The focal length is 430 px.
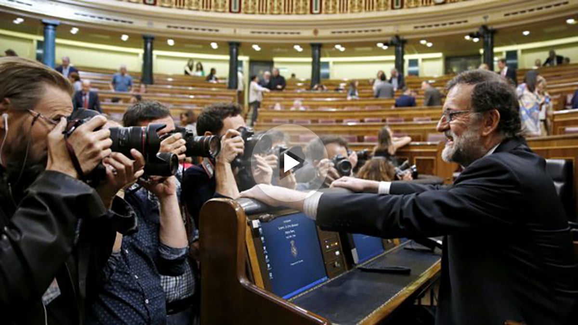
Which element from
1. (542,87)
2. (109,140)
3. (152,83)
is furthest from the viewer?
(152,83)

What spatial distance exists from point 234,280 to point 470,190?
731mm

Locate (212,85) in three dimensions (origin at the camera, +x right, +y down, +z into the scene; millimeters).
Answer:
(-2147, -2154, 12094)

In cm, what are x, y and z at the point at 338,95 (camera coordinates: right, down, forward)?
(122, -165, 1059)

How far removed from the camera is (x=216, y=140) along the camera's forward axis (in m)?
1.35

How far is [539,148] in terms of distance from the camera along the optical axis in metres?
3.94

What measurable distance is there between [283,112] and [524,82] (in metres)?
4.09

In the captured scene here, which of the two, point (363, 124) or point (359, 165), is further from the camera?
point (363, 124)

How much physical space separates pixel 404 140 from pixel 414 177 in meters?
1.77

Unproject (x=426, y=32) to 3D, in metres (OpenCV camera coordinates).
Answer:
(3.61, -3.40, 11.32)

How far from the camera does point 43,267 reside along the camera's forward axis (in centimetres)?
74

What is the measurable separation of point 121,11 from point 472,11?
890cm

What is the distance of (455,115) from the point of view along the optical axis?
1.47 m

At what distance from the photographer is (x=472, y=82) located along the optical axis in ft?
4.78

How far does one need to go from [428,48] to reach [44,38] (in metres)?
10.7

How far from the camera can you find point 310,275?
152cm

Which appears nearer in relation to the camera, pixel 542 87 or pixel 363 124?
pixel 542 87

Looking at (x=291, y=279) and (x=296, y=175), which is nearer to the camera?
(x=291, y=279)

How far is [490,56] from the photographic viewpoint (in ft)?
34.9

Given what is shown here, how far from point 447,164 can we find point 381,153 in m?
1.22

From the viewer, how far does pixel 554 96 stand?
25.5 feet

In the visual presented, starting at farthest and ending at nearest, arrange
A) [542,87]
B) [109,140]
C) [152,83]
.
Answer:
[152,83]
[542,87]
[109,140]

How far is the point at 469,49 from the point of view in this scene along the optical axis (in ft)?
44.2
